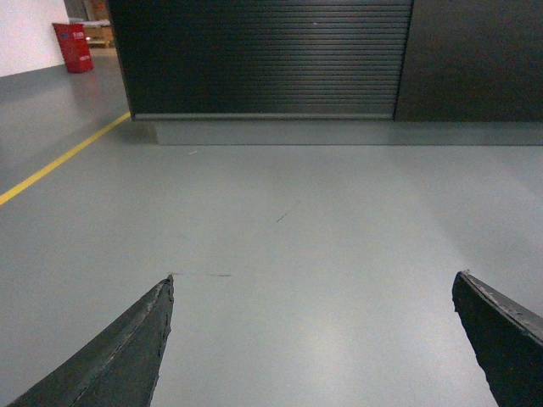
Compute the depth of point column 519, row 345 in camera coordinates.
About 2.9 in.

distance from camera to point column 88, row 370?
Maybe 2.6 in.

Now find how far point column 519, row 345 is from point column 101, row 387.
It's about 3.4 in.

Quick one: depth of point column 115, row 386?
About 2.8 in.

